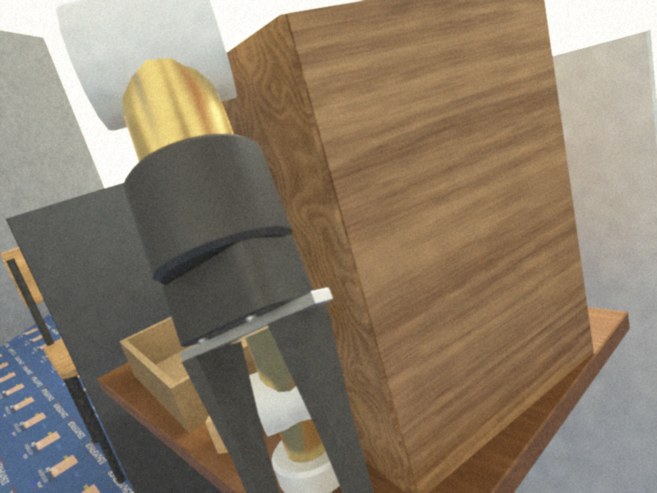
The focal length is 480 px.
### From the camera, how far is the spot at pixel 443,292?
465 mm

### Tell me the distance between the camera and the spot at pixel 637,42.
684 mm

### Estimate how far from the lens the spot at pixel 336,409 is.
214 mm

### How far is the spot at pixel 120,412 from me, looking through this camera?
1107 mm

